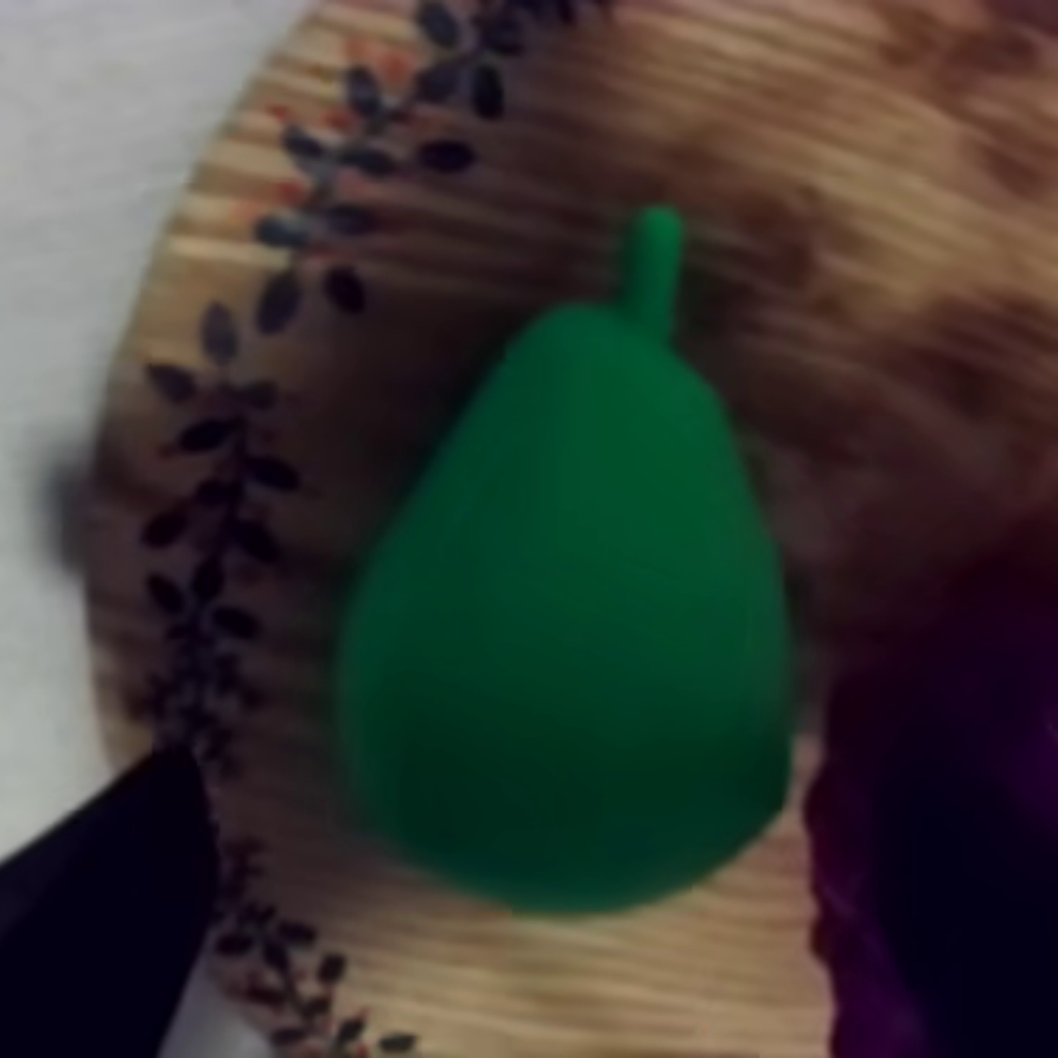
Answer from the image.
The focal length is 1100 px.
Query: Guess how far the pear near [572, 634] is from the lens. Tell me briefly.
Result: About 0.13 m from the camera.
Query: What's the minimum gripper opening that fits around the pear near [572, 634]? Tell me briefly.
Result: The pear near [572, 634]: about 0.06 m.
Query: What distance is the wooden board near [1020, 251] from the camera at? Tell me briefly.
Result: About 0.16 m from the camera.
